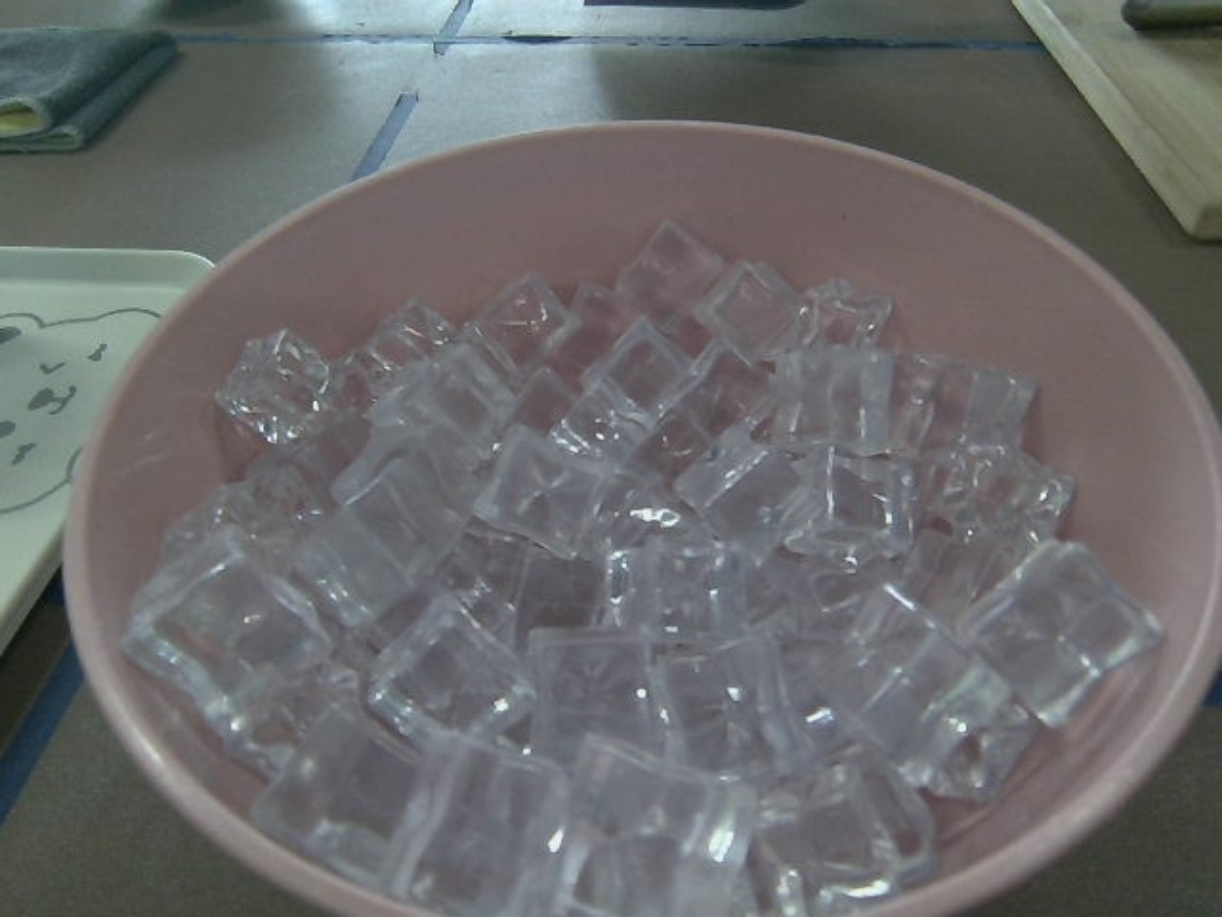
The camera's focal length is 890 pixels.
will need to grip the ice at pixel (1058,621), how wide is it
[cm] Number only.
2.4
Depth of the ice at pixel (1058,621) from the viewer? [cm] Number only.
14.7
